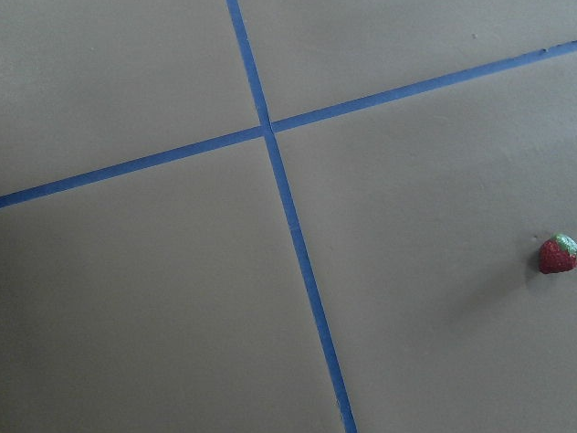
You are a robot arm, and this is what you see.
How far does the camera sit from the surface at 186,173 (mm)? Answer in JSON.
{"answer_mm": 381}
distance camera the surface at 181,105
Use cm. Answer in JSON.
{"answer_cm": 38.4}
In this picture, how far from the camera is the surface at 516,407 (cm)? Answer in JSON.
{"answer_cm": 37.4}
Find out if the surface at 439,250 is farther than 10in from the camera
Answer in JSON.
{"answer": true}
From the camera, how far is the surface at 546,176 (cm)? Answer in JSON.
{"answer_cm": 38.4}
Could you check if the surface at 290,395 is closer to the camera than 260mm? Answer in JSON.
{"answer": false}
